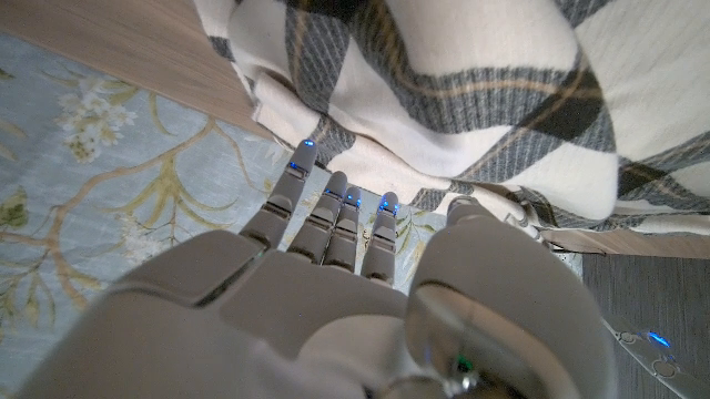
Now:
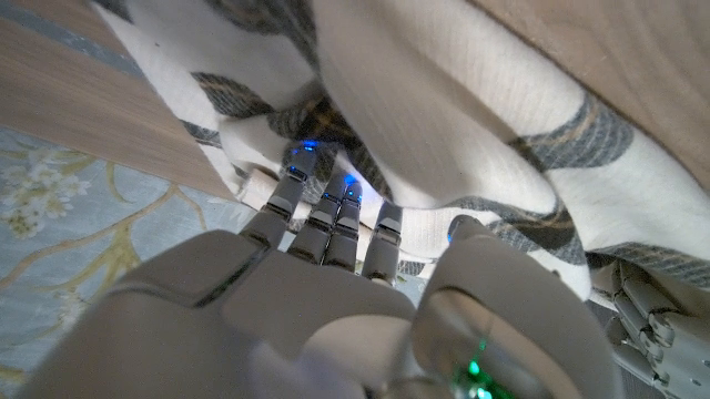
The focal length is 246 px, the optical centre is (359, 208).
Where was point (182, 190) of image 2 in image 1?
[219, 125]
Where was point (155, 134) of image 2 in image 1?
[197, 48]
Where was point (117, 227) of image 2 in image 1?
[163, 158]
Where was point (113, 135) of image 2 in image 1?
[156, 54]
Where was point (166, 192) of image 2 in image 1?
[205, 127]
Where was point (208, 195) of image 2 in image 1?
[243, 132]
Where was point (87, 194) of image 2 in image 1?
[134, 124]
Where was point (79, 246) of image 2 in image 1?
[132, 174]
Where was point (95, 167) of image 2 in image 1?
[139, 99]
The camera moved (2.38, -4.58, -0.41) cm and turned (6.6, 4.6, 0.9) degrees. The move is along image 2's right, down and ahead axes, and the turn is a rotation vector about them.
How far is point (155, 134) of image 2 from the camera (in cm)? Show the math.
In image 1: (197, 48)
Lens distortion: small, but non-square pixels can throw off triangulation
Estimated depth ≈ 24.5 cm
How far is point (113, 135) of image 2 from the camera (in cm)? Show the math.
In image 1: (156, 54)
Lens distortion: small, but non-square pixels can throw off triangulation
Estimated depth ≈ 26.3 cm
